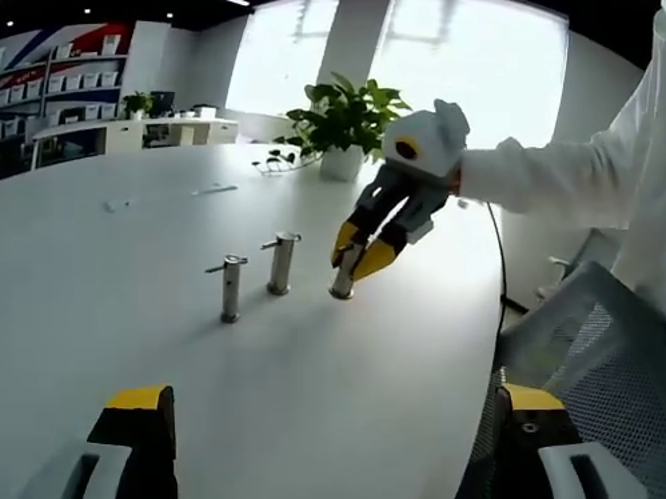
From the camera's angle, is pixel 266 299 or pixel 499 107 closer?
pixel 266 299

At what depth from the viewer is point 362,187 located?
902 millimetres

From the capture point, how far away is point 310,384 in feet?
0.666

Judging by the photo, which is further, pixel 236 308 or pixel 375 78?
pixel 375 78

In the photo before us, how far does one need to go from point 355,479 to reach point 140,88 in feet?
19.632

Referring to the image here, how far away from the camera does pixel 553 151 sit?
0.245 meters

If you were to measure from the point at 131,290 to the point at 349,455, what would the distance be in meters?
0.253

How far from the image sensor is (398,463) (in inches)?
5.98

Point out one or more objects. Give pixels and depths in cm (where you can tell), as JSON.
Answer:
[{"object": "potted plant", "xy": [345, 116], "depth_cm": 82.9}, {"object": "grey mesh chair", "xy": [591, 343]}]

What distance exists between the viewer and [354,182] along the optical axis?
3.130 feet

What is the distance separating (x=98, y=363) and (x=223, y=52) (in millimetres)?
5210

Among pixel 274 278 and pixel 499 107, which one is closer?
pixel 274 278

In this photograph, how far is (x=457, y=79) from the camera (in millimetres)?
2055

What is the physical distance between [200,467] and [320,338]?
15.9 centimetres

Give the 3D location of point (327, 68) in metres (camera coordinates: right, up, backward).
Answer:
(-0.050, 1.997, -2.671)

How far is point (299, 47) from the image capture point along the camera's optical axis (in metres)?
2.931

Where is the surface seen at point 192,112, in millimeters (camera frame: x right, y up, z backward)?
(-1929, 1942, -3284)

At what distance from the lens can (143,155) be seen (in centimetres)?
76.7
